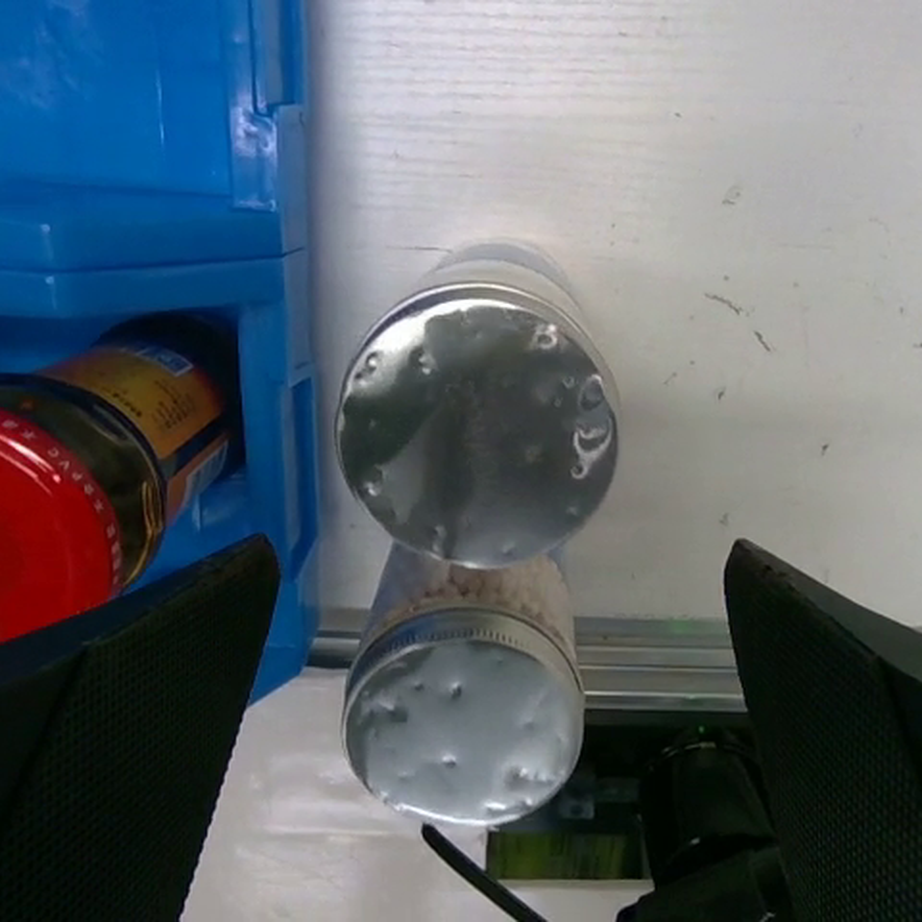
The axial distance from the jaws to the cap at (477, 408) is 2.2 cm.
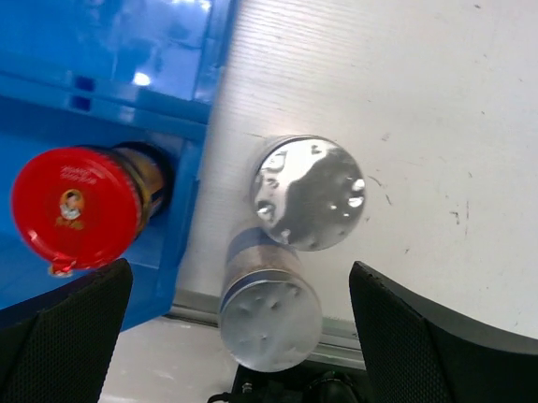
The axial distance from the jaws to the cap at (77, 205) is 4.6 cm.
